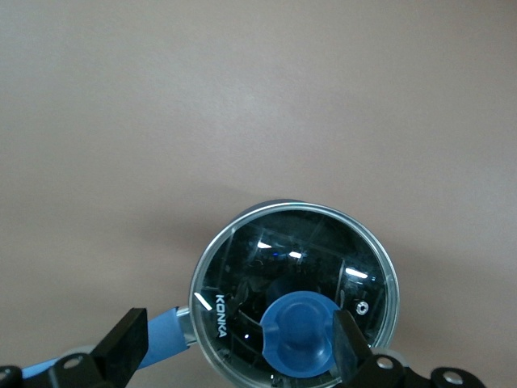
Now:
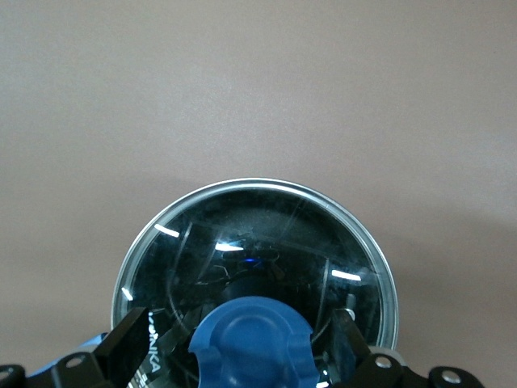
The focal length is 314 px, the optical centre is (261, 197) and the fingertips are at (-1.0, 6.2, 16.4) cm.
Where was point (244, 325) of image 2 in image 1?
[296, 309]
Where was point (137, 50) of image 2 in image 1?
[202, 78]
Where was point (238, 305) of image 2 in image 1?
[294, 296]
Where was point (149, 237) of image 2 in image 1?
[219, 242]
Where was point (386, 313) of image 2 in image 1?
[390, 306]
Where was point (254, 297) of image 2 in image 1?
[305, 291]
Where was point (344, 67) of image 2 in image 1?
[367, 106]
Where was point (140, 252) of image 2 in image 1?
[213, 252]
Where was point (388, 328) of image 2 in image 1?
[390, 317]
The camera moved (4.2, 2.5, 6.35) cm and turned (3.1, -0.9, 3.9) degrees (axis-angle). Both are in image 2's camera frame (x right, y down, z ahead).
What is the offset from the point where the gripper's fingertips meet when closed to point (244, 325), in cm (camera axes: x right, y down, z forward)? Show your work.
Match in image 1: (296, 309)
Lens distortion: small
Without the rotation = (296, 309) rotated by (-3.1, 0.9, -3.9) degrees = (310, 326)
Disparity in x = 310 − 244 = 66 px
Pixels from centre = 310 − 261 = 49 px
Depth = (focal length × move right − pixels from centre × move ahead) / disparity = (314 × 4.2 − 49 × 6.35) / 66 = (1318.8 − 311.15) / 66 = 1007.65 / 66 = 15.3 cm
Right of the camera = (x − centre x) × depth / focal length = (244 − 261) × 15.3 / 314 = -0.8 cm
Down from the camera = (y − centre y) × depth / focal length = (325 − 197) × 15.3 / 314 = 6.2 cm
From the fingertips = (right, down, depth) − fingertips = (-0.8, 6.2, 15.3) − (-1.0, 6.2, 16.4) = (0.2, 0.0, -1.1) cm
Between the fingers? yes
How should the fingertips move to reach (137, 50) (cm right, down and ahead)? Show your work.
Match in image 1: (202, 78)
Lens distortion: small
Without the rotation = (202, 78) rotated by (-3.1, 0.9, -3.9) degrees = (201, 101)
Disparity in x = 201 − 137 = 64 px
Pixels from centre = 201 − 261 = -60 px
Depth = (focal length × move right − pixels from centre × move ahead) / disparity = (314 × 4.2 − (-60) × 6.35) / 64 = (1318.8 − (-381)) / 64 = 1699.8 / 64 = 26.6 cm
Right of the camera ≈ -10.6 cm
Down from the camera ≈ -12.6 cm
From the fingertips = (right, down, depth) − fingertips = (-10.6, -12.6, 26.6) − (-1.0, 6.2, 16.4) = (-9.6, -18.8, 10.2) cm
Between the fingers? no
